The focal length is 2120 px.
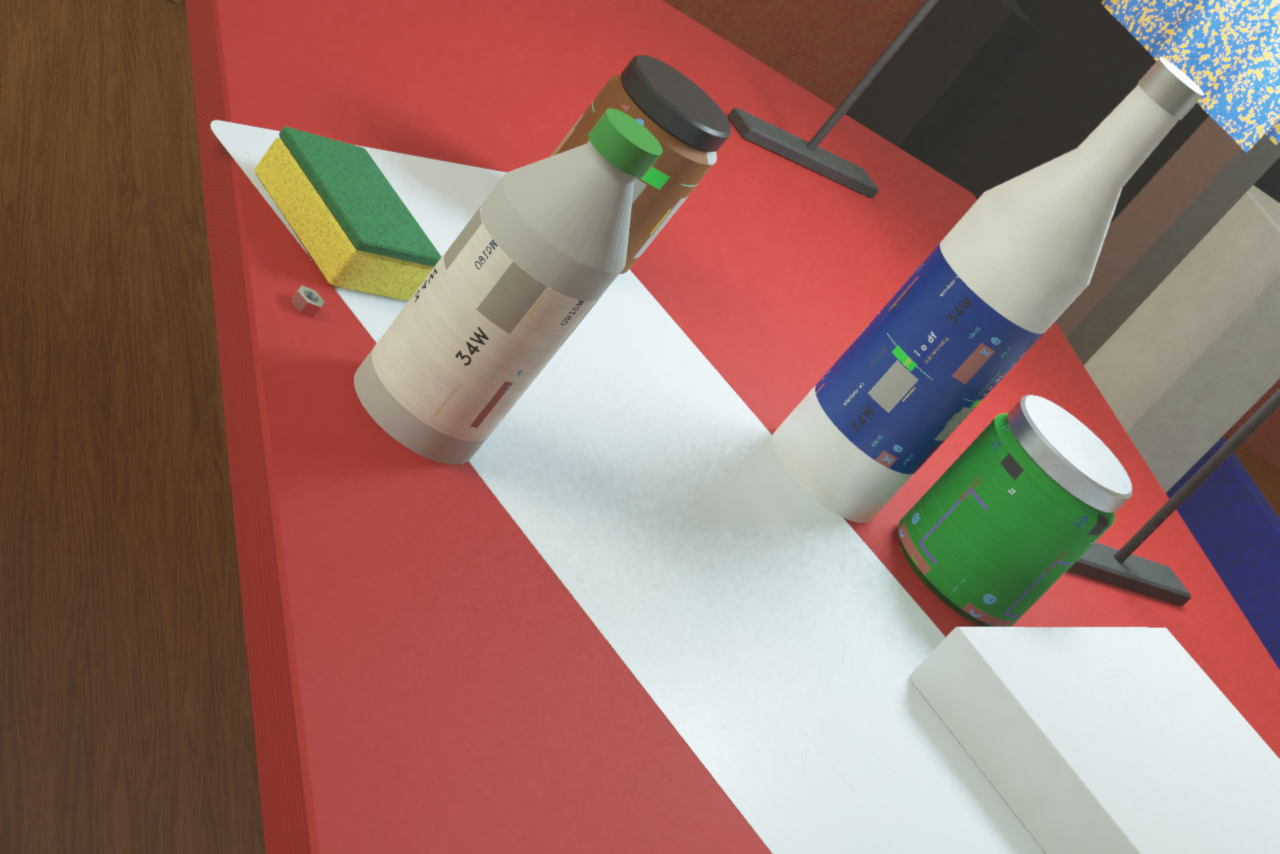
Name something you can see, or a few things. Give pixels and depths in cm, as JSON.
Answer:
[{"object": "jar", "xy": [1013, 513], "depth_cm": 117.2}]

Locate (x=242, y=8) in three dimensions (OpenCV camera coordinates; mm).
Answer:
(-227, -239, 1210)

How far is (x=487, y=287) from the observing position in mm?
911

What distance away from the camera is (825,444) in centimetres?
118.9

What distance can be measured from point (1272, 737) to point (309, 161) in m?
0.751

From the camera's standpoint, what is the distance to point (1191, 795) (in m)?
1.108

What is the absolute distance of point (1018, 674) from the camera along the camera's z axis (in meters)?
1.083

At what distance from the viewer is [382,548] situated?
0.868 m

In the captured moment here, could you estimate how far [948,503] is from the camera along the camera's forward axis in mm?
1196

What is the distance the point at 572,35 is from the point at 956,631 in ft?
2.197

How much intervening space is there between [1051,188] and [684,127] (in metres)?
0.209

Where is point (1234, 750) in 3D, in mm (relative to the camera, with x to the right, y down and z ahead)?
(336, 183, 1199)

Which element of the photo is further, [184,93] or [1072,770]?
[184,93]

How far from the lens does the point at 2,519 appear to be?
1.963 metres

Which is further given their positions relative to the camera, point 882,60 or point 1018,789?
point 882,60

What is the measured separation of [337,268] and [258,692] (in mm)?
285

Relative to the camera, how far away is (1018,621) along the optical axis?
125.5 cm

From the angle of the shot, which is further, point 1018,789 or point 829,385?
point 829,385
